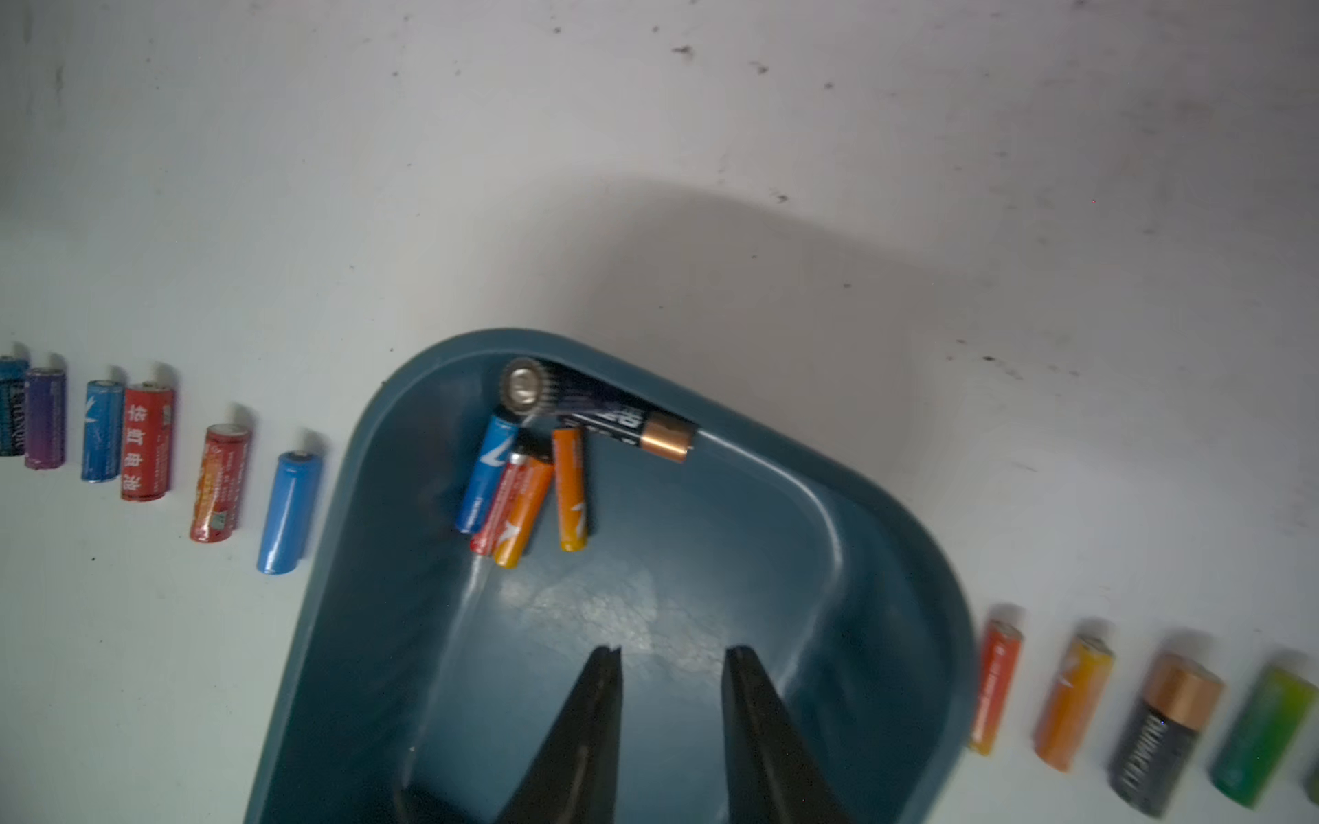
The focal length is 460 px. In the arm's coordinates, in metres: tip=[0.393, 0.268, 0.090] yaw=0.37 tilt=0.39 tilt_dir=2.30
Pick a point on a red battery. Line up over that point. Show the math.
Red battery: at (148, 399)
Spot straight below the gripper: (691, 533)
Gap right in the picture ~ -0.230 m
Gap up in the picture ~ 0.044 m
Picture right, in the arm's axes = (cos(yaw), sin(yaw)) = (cos(0.37), sin(0.37)) = (0.932, 0.362)
Picture up, in the arm's axes = (-sin(yaw), cos(yaw)) = (-0.362, 0.932)
Move = gap right * picture right + gap up * picture up = -0.230 * (0.932, 0.362) + 0.044 * (-0.362, 0.932) = (-0.230, -0.042) m
Target = tip + move = (0.393, 0.268) + (-0.230, -0.042) = (0.163, 0.226) m
Length of the move = sqrt((-0.230)**2 + (-0.042)**2) = 0.234 m
Lined up to begin with (within 0.02 m)? 0.234 >= 0.02, so no
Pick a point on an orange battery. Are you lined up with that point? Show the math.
Orange battery: at (1087, 662)
Spot straight below the gripper: (691, 533)
Gap right in the picture ~ 0.132 m
Gap up in the picture ~ -0.032 m
Picture right, in the arm's axes = (cos(yaw), sin(yaw)) = (cos(0.37), sin(0.37)) = (0.932, 0.362)
Picture up, in the arm's axes = (-sin(yaw), cos(yaw)) = (-0.362, 0.932)
Move = gap right * picture right + gap up * picture up = 0.132 * (0.932, 0.362) + (-0.032) * (-0.362, 0.932) = (0.135, 0.018) m
Target = tip + move = (0.393, 0.268) + (0.135, 0.018) = (0.528, 0.286) m
Length of the move = sqrt(0.135**2 + 0.018**2) = 0.136 m
Lined up (within 0.02 m)? 0.136 >= 0.02, so no
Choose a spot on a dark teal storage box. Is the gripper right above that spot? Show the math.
Dark teal storage box: at (749, 544)
Spot straight below the gripper: (691, 533)
Gap right in the picture ~ 0.021 m
Gap up in the picture ~ -0.003 m
Picture right, in the arm's axes = (cos(yaw), sin(yaw)) = (cos(0.37), sin(0.37)) = (0.932, 0.362)
Picture up, in the arm's axes = (-sin(yaw), cos(yaw)) = (-0.362, 0.932)
Move = gap right * picture right + gap up * picture up = 0.021 * (0.932, 0.362) + (-0.003) * (-0.362, 0.932) = (0.021, 0.005) m
Target = tip + move = (0.393, 0.268) + (0.021, 0.005) = (0.414, 0.273) m
Length of the move = sqrt(0.021**2 + 0.005**2) = 0.022 m
Lined up (within 0.02 m)? 0.022 >= 0.02, so no
